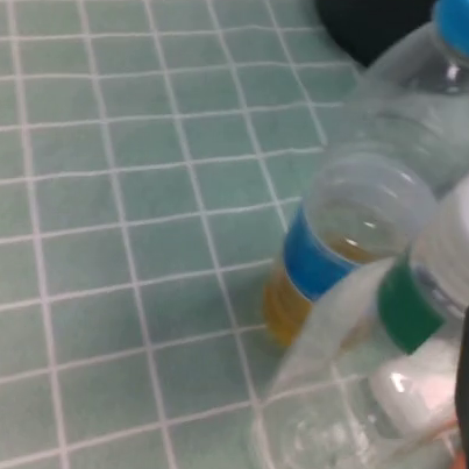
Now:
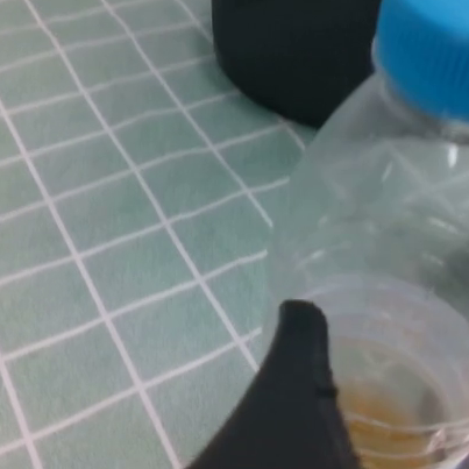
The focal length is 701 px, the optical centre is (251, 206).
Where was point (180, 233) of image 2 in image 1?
[254, 120]
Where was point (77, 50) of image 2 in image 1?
out of view
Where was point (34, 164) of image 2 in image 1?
[158, 41]
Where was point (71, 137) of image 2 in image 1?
[189, 28]
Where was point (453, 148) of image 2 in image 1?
[456, 69]
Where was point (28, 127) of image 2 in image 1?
[158, 11]
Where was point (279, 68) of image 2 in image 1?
[363, 19]
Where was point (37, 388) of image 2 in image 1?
[135, 193]
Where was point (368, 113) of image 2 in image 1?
[421, 41]
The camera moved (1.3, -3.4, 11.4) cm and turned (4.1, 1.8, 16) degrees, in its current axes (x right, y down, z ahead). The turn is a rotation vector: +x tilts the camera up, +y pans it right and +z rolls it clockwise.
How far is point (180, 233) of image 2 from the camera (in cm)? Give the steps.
In image 1: (254, 120)
Lens distortion: small
With the camera's turn undone = (254, 120) rotated by (-4.1, -1.8, -16) degrees = (216, 175)
Disparity in y = 175 - 233 = -58 px
Pixels from centre = 175 - 206 = -31 px
Depth = (focal length · move down - pixels from centre · move ahead) / disparity = (701 · (-3.4) - (-31) · 11.4) / (-58) = (-2383.4 - (-353.4)) / (-58) = -2030 / (-58) = 35.0 cm
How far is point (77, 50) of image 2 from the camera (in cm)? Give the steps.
In image 1: out of view, so can't triangulate
Estimated depth ≈ 45.9 cm
